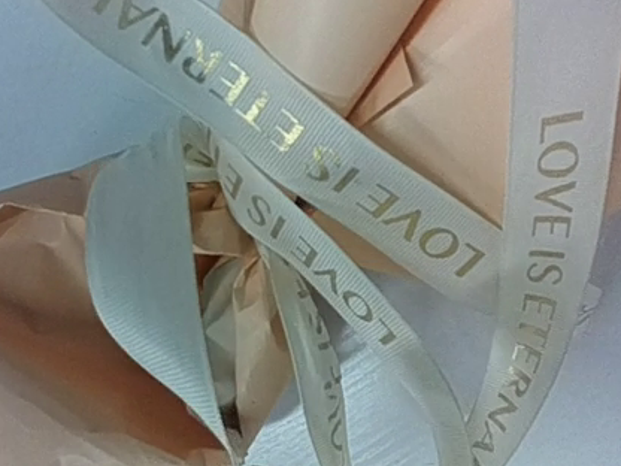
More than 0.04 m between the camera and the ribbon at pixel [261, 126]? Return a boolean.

true

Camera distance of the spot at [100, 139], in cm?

Looks like 22.4 cm.

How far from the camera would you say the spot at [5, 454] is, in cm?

Estimated at 12.5 cm.

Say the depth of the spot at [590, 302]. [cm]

The spot at [590, 302] sits about 17.2 cm away.

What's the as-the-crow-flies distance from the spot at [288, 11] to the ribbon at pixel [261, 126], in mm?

approx 26 mm

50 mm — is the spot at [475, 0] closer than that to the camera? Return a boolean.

false

